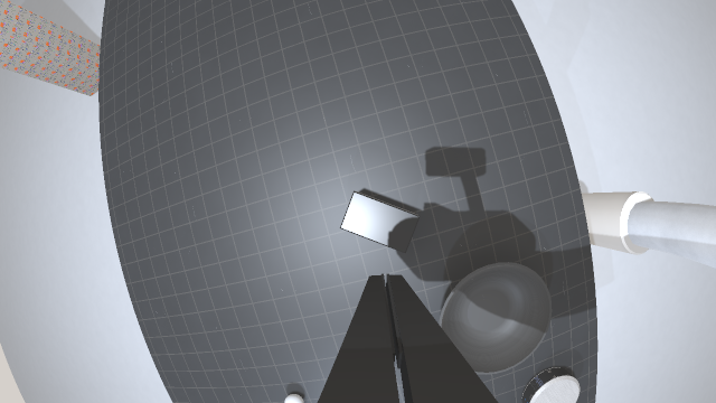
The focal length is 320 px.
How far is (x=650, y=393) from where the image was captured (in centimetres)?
107.8

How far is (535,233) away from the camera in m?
0.357

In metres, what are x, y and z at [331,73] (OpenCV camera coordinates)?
(-0.033, -0.162, 0.380)

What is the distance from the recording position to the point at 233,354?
0.398 metres

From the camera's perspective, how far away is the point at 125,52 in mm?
417

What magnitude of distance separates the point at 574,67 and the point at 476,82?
1.242 meters

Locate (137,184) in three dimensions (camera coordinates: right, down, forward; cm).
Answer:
(-34.4, -2.7, 41.2)

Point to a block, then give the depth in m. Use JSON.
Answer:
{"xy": [379, 222], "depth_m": 0.325}

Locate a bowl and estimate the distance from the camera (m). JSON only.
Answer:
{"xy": [497, 316], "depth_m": 0.358}

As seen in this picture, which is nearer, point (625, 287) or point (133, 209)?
point (133, 209)

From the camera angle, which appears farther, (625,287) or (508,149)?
(625,287)

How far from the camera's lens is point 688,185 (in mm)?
1064

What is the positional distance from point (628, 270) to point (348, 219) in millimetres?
1562

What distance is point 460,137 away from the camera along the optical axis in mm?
366

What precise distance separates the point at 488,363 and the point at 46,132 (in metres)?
2.731

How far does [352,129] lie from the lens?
37.8 centimetres

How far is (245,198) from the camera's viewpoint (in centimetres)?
39.2

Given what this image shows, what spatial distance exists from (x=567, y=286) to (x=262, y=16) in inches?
22.30

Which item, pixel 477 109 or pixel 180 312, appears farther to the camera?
pixel 180 312

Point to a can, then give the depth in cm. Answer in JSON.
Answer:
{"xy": [552, 387], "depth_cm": 32.0}
